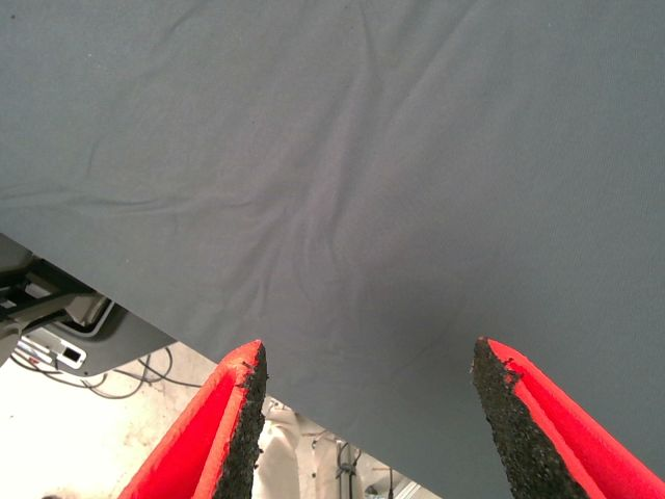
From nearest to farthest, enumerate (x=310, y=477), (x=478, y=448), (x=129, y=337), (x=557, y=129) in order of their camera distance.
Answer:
(x=557, y=129) < (x=478, y=448) < (x=129, y=337) < (x=310, y=477)

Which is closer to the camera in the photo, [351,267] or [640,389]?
[351,267]

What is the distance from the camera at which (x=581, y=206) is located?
1.023 ft

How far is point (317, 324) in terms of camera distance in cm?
34.0

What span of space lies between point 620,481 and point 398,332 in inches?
11.17

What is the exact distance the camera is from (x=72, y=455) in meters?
1.463

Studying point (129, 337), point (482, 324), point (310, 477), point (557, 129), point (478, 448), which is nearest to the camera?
point (557, 129)

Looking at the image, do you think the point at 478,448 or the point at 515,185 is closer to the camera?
the point at 515,185

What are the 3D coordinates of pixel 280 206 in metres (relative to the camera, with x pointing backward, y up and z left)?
(-0.310, 0.039, 0.043)

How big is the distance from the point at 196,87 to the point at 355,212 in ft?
0.479

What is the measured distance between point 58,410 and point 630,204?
1.741 metres

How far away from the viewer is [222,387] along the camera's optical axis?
0.252ft

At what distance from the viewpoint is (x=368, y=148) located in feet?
0.977

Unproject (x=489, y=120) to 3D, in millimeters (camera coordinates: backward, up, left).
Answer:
(-293, 101, -113)

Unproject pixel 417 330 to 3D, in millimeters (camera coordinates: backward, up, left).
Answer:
(-342, -62, -69)

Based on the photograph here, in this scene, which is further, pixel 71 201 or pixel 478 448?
pixel 478 448

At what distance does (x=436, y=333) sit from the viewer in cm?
34.3

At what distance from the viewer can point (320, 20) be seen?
0.272 m

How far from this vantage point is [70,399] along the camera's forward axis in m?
1.396

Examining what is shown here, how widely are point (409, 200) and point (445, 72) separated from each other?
3.69 inches

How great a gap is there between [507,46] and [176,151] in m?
0.250

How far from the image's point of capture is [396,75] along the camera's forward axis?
0.929ft

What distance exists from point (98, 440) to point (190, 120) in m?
1.585
